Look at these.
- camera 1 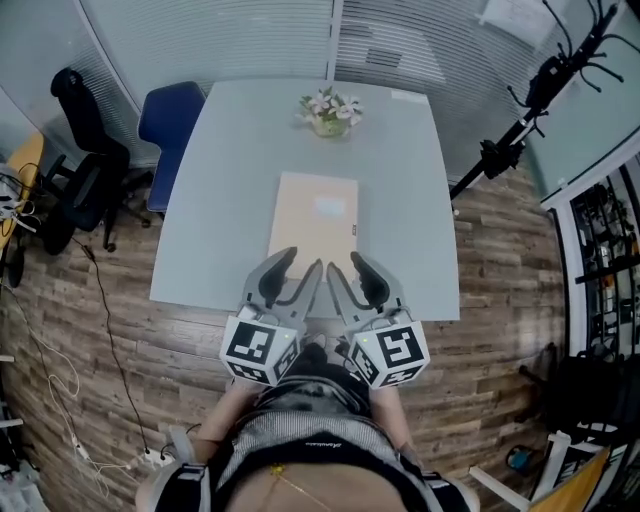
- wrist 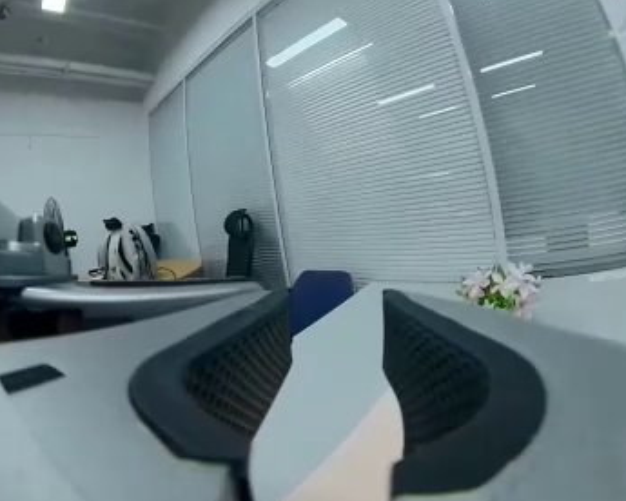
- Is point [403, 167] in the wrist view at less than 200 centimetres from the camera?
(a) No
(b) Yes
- b
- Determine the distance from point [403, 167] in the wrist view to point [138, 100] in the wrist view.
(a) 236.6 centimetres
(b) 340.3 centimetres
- b
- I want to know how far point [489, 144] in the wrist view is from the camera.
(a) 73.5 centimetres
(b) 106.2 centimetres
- a
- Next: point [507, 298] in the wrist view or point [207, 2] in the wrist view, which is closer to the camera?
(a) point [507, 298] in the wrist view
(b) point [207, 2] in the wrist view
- a
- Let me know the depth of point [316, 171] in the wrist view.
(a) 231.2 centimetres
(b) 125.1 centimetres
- b
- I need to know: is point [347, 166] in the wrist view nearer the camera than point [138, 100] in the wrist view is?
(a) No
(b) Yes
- b
